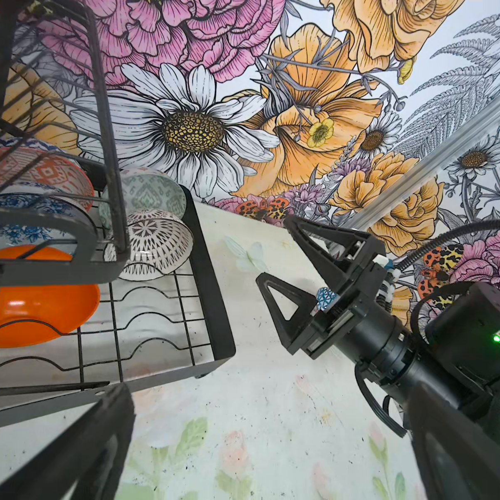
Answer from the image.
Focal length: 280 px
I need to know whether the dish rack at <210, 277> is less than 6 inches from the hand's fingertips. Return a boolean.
false
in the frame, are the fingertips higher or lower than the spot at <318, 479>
higher
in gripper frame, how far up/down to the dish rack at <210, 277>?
down 5.8 inches
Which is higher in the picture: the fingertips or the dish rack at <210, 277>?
the dish rack at <210, 277>
